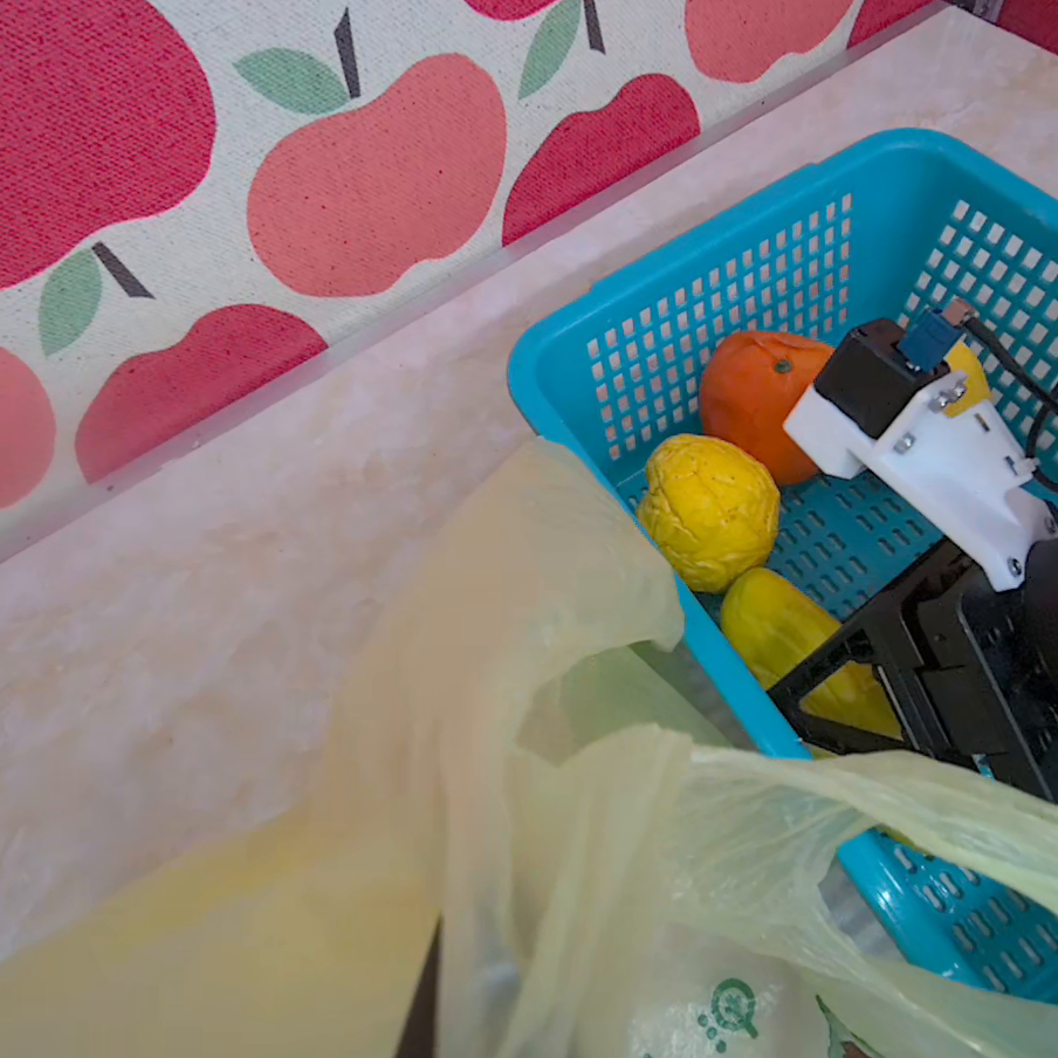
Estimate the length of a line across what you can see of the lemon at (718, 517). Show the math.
Real size ≈ 6.7 cm
Edge pixels: (664, 442), (753, 565)
Size in the image = √((753 - 664)² + (565 - 442)²) = 152 px
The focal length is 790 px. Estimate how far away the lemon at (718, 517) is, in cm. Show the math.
Distance from the camera = focal length · real size / size in the image = 790 · 6.7 / 152 = 34.8 cm
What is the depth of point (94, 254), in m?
0.452
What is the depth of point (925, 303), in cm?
43.5
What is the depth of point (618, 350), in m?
0.401
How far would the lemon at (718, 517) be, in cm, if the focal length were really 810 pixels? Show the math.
Distance from the camera = focal length · real size / size in the image = 810 · 6.7 / 152 = 35.7 cm
